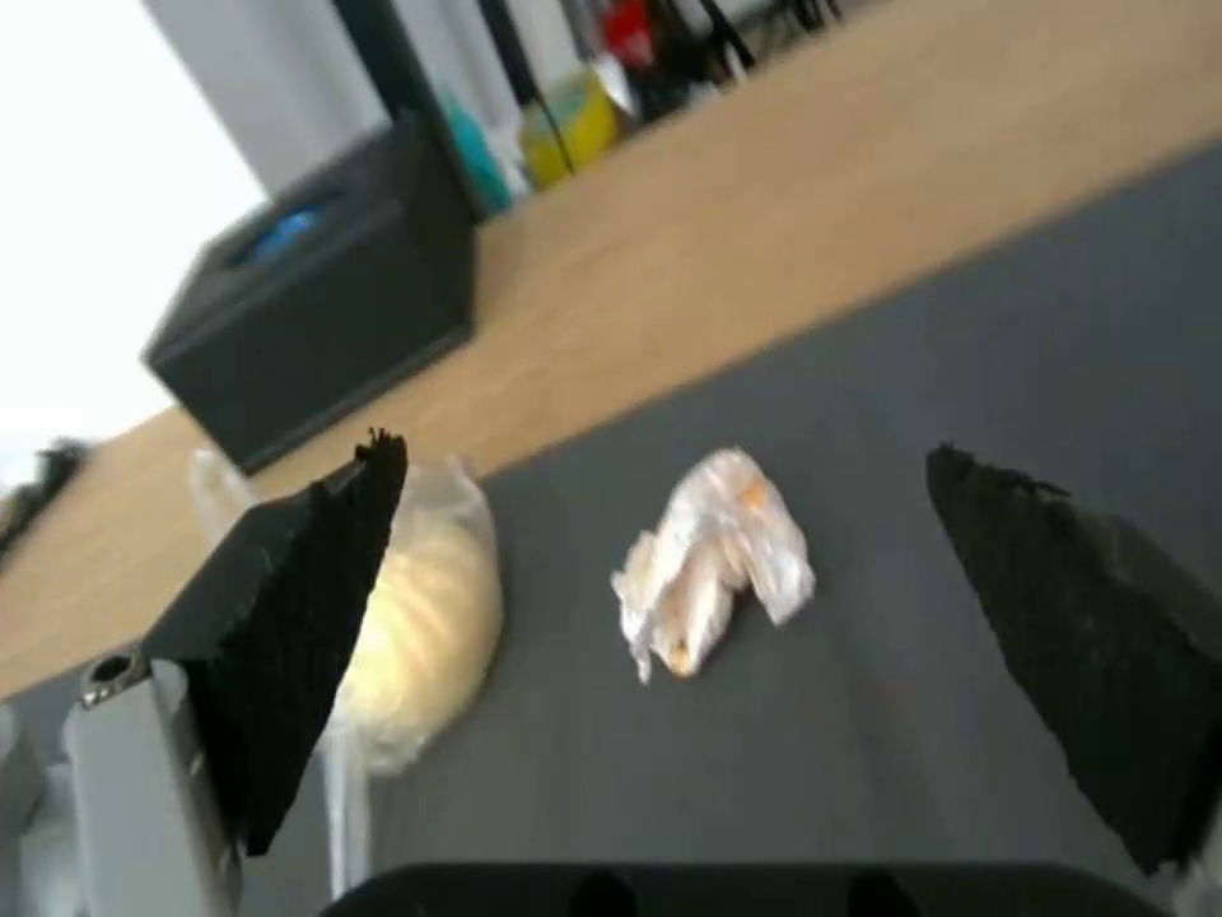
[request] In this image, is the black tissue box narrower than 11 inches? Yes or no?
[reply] Yes.
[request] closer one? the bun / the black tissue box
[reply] bun
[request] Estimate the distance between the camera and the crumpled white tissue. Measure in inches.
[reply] 9.2
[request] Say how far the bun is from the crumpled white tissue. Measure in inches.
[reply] 4.7
